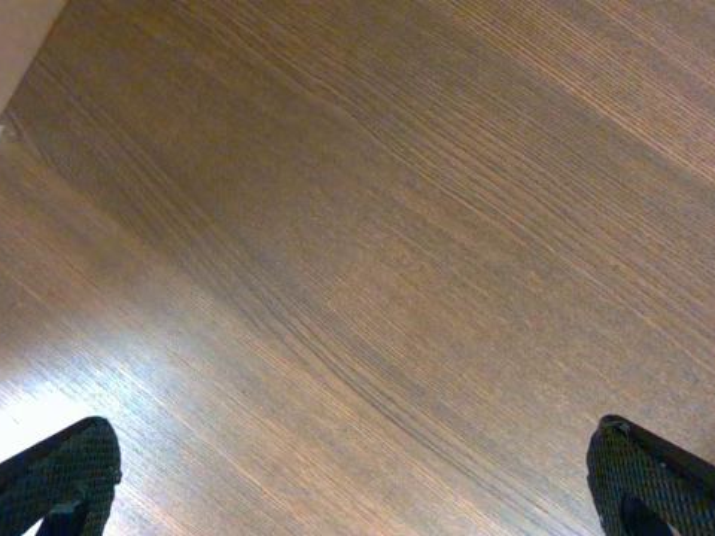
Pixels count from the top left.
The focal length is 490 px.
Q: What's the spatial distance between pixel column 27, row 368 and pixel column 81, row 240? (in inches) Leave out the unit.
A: 5.0
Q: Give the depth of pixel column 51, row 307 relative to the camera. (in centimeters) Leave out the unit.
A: 41.9
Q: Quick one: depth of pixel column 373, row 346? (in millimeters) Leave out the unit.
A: 368
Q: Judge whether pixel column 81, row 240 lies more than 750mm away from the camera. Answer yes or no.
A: No
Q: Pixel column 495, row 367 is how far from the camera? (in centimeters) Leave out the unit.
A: 35.2
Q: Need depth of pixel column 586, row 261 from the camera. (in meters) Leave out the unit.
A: 0.341
